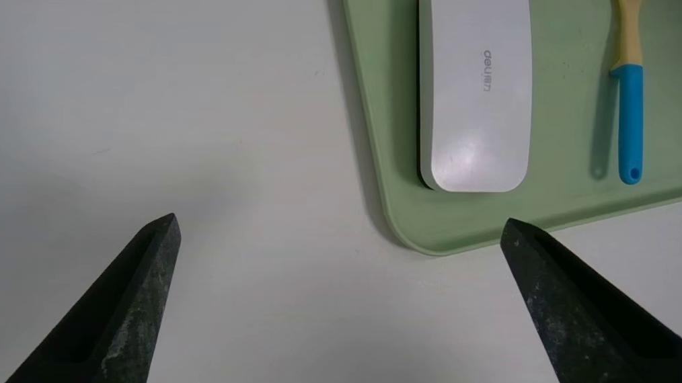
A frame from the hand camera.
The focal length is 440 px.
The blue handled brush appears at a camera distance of 11 inches.
